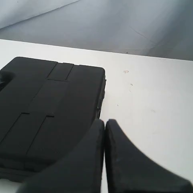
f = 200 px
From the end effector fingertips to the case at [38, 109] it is 8.5 inches.
